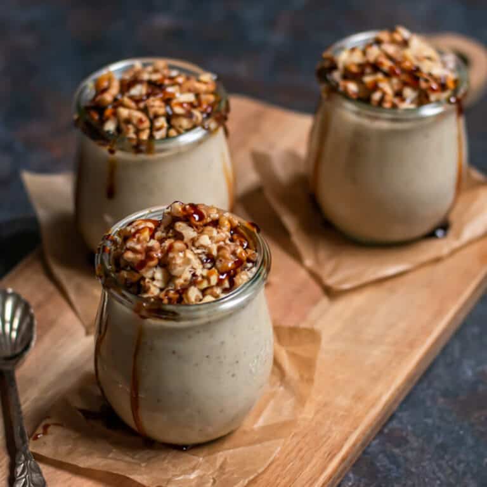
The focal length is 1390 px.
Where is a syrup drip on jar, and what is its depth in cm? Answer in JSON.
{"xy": [136, 385], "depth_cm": 54.0}
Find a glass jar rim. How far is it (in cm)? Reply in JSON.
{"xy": [180, 309], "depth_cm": 51.6}
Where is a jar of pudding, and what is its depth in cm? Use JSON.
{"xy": [184, 322], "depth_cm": 52.1}
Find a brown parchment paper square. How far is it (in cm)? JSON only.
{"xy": [64, 242], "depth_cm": 68.0}
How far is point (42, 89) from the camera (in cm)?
86.5
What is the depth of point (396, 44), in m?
0.658
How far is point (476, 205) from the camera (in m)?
0.711
